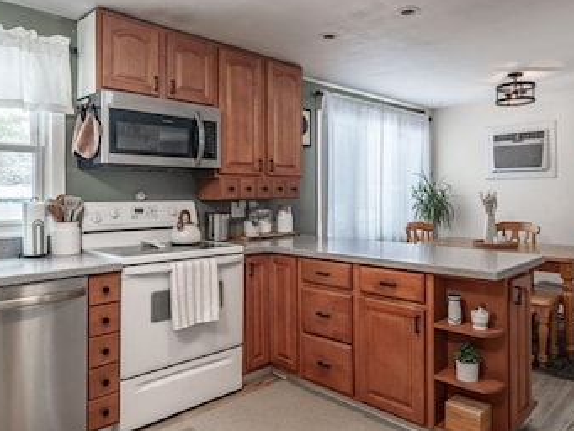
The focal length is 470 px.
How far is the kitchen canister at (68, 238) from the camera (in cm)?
263.5
